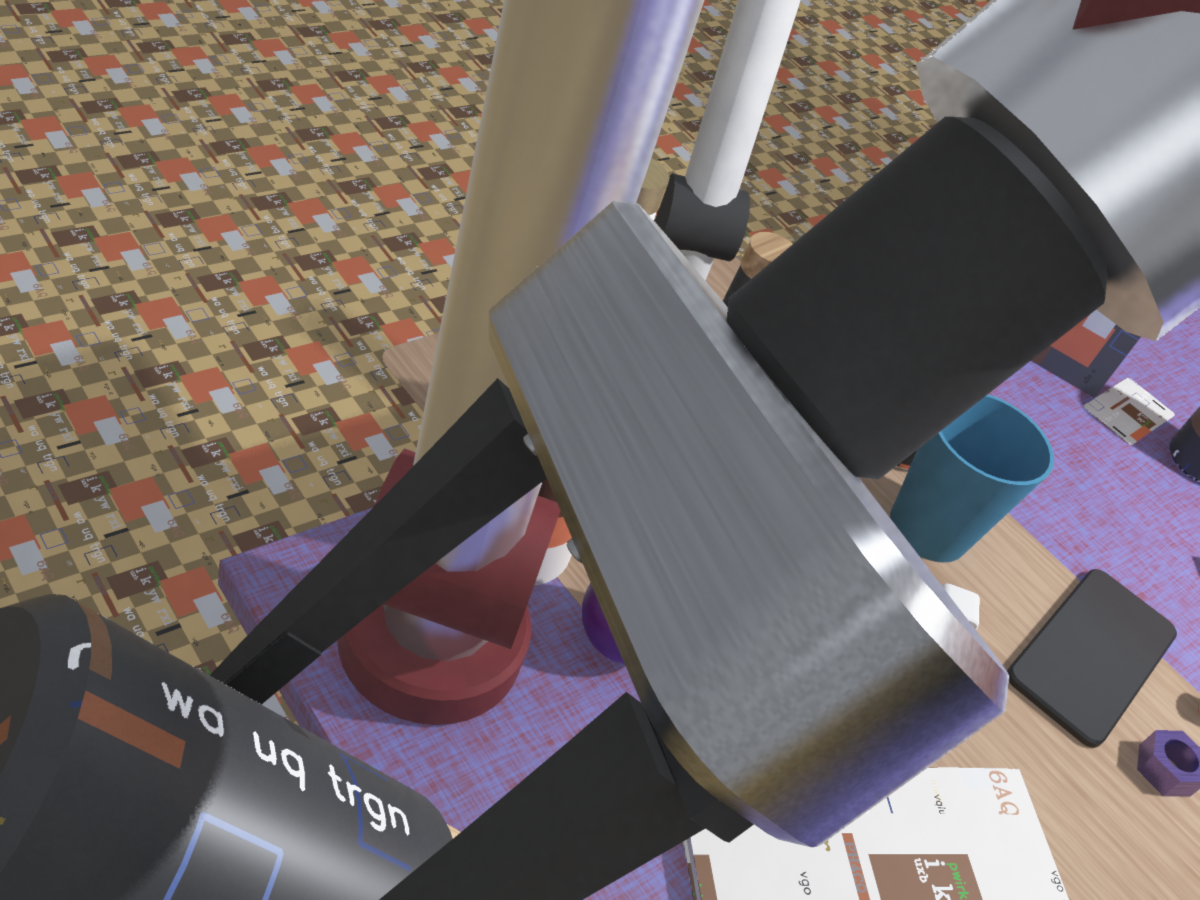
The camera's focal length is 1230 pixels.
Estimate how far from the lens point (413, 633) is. Looks like 0.69 metres.
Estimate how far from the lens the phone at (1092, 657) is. Looks like 0.88 metres.
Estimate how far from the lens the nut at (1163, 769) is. Looks like 0.82 metres.
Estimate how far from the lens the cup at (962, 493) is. Looks like 0.86 metres.
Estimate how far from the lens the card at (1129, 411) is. Looks like 1.12 metres.
